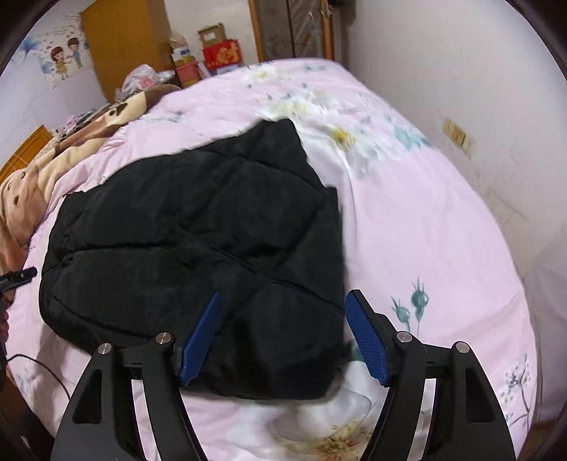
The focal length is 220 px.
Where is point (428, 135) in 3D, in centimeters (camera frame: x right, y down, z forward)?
(85.3, -59.3, 95.9)

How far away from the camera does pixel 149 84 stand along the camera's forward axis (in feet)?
4.026

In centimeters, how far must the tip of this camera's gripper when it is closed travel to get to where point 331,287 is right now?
5.5

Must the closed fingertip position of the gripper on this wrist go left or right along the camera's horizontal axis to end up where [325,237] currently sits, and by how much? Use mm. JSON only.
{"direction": "right", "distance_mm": 37}

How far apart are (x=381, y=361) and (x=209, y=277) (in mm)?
153

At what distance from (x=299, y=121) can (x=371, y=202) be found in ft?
0.739

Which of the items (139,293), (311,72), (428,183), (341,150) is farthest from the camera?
(311,72)

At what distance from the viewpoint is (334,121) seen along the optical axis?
0.324 meters

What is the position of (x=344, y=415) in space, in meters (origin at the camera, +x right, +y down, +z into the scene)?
(0.049, 0.138, 0.122)

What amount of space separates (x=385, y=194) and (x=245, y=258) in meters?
0.167

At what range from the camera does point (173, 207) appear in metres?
0.210

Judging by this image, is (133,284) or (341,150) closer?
(133,284)

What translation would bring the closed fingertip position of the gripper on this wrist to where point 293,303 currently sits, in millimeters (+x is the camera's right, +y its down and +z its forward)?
(7, 12, 30)

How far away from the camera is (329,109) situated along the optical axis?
357 millimetres

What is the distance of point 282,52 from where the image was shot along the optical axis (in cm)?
194.1

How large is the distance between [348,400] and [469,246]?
0.199m

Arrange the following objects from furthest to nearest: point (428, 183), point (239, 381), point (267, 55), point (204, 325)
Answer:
point (267, 55) → point (428, 183) → point (239, 381) → point (204, 325)

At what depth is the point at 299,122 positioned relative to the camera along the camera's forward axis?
354 mm

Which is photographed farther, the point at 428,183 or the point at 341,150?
the point at 341,150

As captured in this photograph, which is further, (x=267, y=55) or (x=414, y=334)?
(x=267, y=55)

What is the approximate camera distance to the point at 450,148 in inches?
31.36

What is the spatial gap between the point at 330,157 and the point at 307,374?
0.826 ft

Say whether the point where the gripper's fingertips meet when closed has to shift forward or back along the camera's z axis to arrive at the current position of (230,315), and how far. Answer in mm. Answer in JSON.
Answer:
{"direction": "forward", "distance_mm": 30}

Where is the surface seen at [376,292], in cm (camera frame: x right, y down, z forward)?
(8.5, 4.9, 18.0)

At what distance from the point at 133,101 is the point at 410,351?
1.187 meters

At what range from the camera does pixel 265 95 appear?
509 mm

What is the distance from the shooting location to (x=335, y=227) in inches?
7.91
